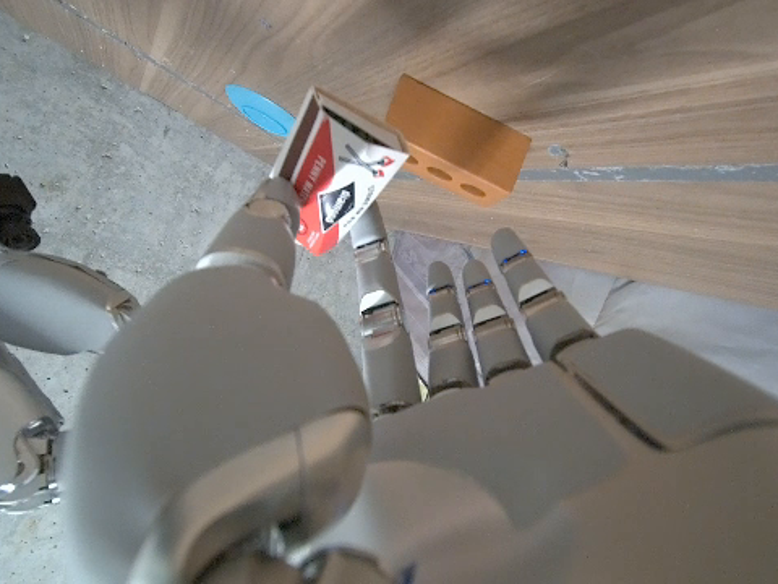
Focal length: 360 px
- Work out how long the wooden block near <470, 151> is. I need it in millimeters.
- 99 millimeters
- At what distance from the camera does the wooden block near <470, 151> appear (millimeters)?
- 251 millimeters
